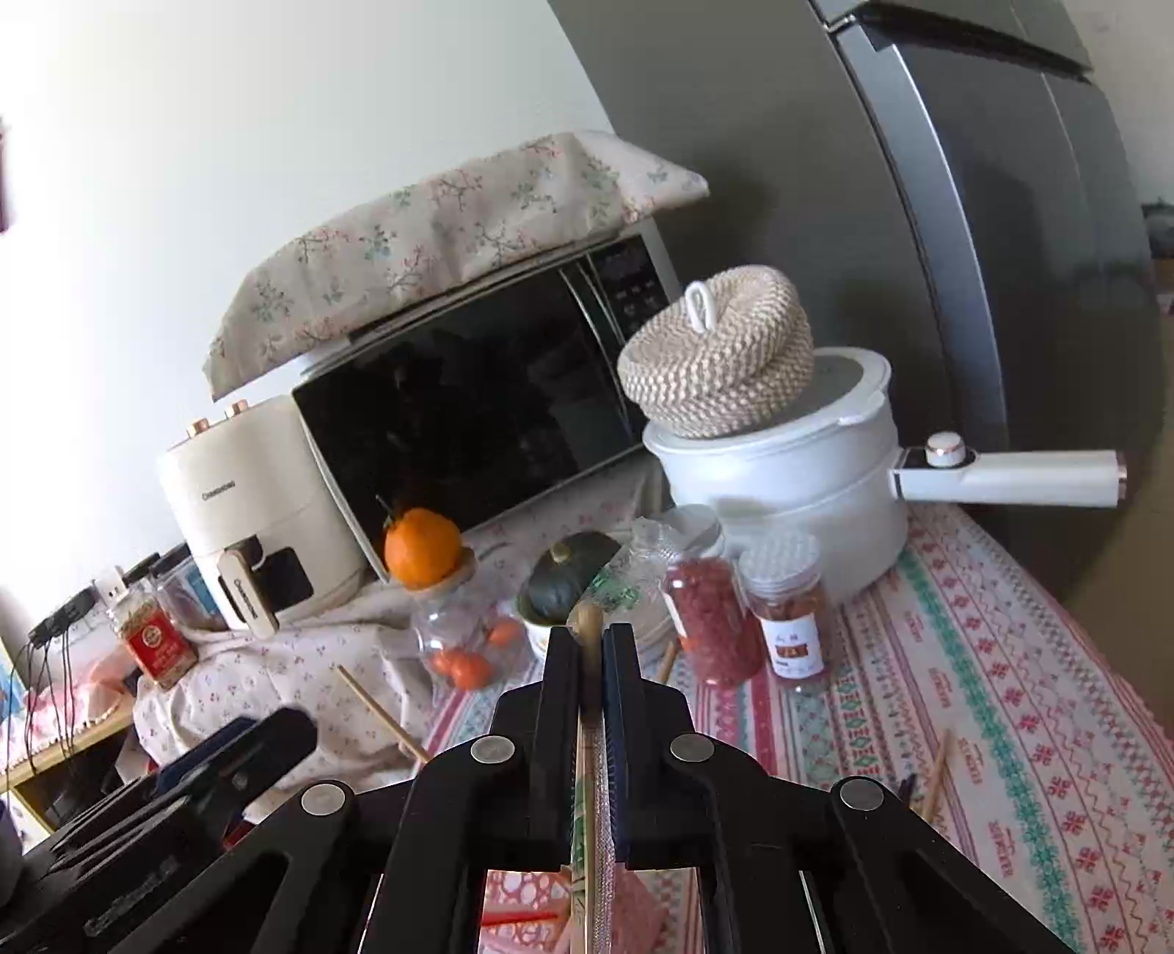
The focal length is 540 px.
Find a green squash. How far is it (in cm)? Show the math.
Pixel: (564, 571)
Opposite edges: (535, 612), (595, 531)
Apparent span = √((595 - 535)² + (612 - 531)²) = 101 px
Physical span ≈ 9.6 cm
Depth = focal length · physical span / apparent span = 540 · 9.6 / 101 = 51.3 cm
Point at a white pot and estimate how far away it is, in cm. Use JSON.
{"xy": [829, 468], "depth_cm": 37.9}
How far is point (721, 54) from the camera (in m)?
0.495
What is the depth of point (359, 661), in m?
0.597
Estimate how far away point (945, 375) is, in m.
0.483
